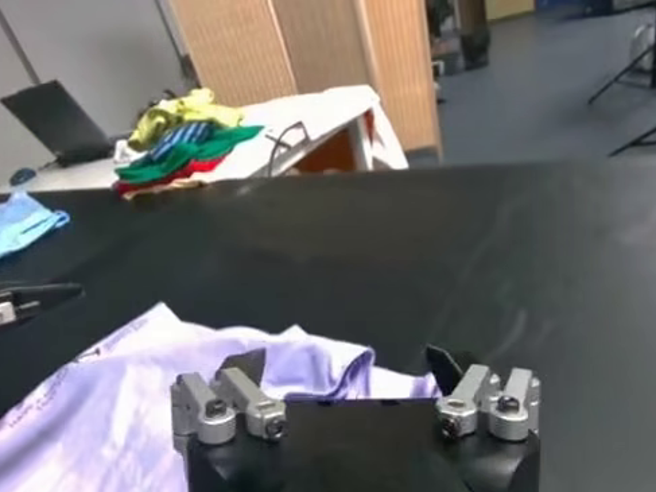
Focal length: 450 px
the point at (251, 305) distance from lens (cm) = 41.1
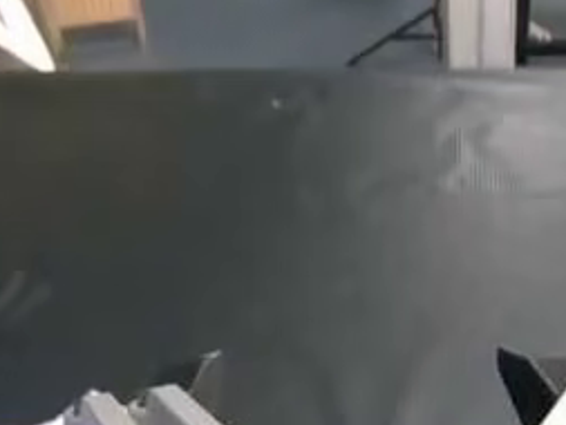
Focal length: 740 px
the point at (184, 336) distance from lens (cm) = 34.6
